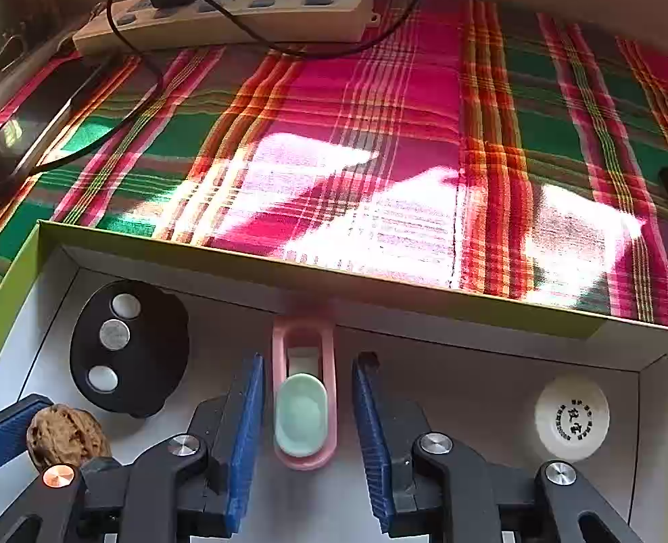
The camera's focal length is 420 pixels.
Operator: Roughly how far is pixel <641, 424> from pixel <331, 9> in the actual scene?
[A] 1045 millimetres
[B] 276 millimetres
[C] 537 millimetres
Robot: B
Operator: When you look at this photo, can you tell me which of the two, pixel <331, 9> or pixel <449, 491>, is positioned farther away from the camera that took it?
[A] pixel <331, 9>
[B] pixel <449, 491>
Robot: A
Operator: camera to pixel <641, 424> distance pls
[A] 31 millimetres
[B] 210 millimetres
[C] 111 millimetres
[D] 59 millimetres
Robot: C
Operator: In terms of depth, which comes first from the camera: pixel <518, 24> or pixel <467, 314>?
[A] pixel <467, 314>
[B] pixel <518, 24>
Robot: A
Operator: Report the depth value at pixel <397, 513>.
[A] 112 millimetres
[B] 67 millimetres
Robot: B
Operator: Estimate depth: pixel <199, 316>.
[A] 327 millimetres
[B] 489 millimetres
[C] 219 millimetres
[D] 147 millimetres
Robot: D
Operator: Measure the straight-line distance from pixel <449, 491> to pixel <397, 513>.
Robot: 10 millimetres
Operator: So how far is pixel <518, 24> from pixel <199, 316>?
[A] 315 millimetres
[B] 209 millimetres
Robot: A
